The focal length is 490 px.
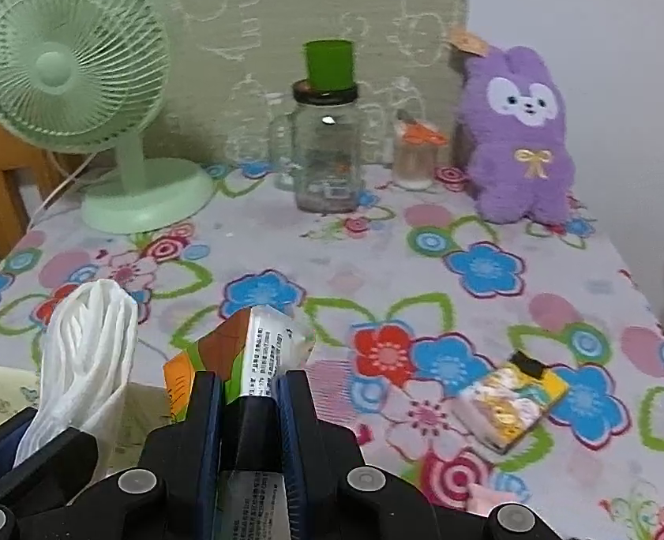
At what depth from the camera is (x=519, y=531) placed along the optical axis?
69 millimetres

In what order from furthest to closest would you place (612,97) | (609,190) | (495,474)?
(609,190) → (612,97) → (495,474)

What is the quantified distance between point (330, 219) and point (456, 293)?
0.174 meters

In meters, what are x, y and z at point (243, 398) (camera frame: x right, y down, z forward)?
(-0.020, 0.030, 0.108)

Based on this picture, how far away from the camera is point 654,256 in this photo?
733 millimetres

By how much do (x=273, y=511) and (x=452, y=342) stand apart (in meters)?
0.306

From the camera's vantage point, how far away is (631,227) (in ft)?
2.302

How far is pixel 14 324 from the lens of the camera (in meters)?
0.390

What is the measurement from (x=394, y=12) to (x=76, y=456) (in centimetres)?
58.9

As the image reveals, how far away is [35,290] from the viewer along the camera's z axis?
1.416ft

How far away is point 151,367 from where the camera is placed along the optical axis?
35.9 cm

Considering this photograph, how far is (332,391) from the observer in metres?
0.347

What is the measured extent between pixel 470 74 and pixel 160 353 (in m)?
0.468

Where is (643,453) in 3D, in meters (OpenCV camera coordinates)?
(0.238, 0.133, 0.289)

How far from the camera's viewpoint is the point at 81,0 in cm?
33.2

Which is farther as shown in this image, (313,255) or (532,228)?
(532,228)

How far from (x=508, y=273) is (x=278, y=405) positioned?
401mm

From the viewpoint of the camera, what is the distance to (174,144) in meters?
0.654

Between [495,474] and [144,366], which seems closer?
[495,474]

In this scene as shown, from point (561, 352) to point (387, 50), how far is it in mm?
413

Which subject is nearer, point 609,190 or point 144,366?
point 144,366

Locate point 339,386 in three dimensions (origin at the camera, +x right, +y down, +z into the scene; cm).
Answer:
(0.7, 8.5, 35.1)

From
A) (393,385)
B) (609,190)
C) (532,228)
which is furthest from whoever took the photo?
(609,190)
